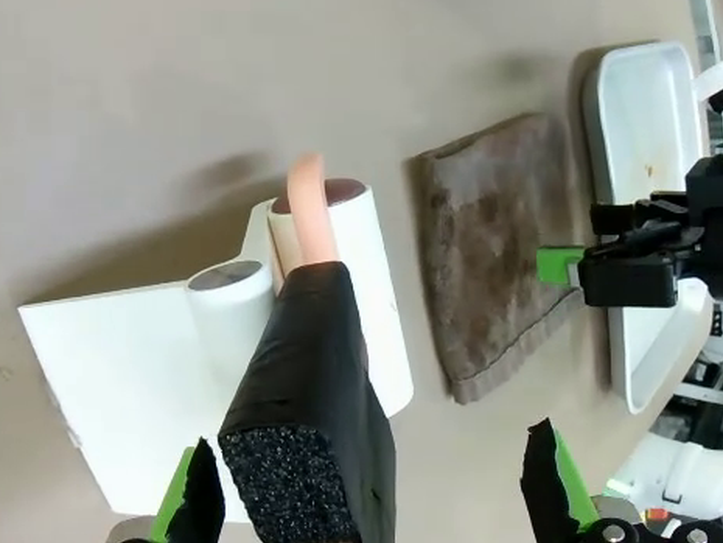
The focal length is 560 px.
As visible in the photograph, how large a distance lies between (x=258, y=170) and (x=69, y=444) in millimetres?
150

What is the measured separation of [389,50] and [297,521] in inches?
10.40

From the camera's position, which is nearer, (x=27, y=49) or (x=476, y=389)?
(x=27, y=49)

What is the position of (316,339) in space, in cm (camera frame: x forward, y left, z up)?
(12.9, 1.0, -1.6)

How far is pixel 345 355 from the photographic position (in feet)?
0.440

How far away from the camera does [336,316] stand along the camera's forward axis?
0.144 meters

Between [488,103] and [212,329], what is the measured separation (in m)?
0.276

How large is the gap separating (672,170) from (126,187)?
62.0 cm

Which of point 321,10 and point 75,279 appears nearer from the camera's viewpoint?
point 75,279

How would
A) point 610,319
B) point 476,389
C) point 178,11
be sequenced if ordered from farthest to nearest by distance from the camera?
point 610,319, point 476,389, point 178,11

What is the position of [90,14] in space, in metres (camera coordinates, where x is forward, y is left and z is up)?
(0.196, 0.109, 0.106)

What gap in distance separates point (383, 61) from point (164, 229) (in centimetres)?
15.4

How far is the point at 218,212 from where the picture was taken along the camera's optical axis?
24.6 centimetres

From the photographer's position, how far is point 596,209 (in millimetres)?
402

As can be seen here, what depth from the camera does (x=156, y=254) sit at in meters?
0.228

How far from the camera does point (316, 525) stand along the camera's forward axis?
10.4cm

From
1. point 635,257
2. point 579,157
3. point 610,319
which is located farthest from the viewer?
point 610,319

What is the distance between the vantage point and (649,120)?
21.58 inches

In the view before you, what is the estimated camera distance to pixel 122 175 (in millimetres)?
215

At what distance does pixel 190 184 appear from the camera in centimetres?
23.5

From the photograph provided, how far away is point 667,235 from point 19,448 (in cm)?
36.5

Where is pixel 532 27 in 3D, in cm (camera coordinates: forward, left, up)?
(39.0, -13.2, 18.5)

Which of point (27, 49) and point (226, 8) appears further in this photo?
point (226, 8)
